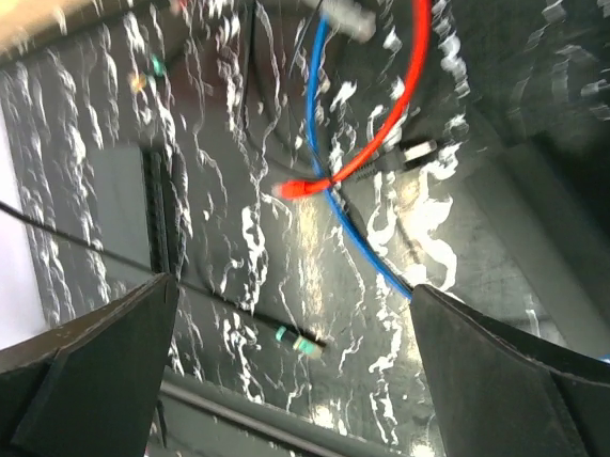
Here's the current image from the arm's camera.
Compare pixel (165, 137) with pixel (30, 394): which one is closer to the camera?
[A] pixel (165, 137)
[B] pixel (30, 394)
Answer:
[B]
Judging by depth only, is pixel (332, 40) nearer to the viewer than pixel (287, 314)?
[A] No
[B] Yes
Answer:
[B]
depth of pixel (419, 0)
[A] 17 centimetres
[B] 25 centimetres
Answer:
[B]
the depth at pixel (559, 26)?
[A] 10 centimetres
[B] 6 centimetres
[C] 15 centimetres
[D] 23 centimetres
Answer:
[D]
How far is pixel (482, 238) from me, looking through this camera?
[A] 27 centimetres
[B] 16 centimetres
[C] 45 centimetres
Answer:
[A]
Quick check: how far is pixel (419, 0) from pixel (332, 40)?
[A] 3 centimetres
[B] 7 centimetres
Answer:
[B]
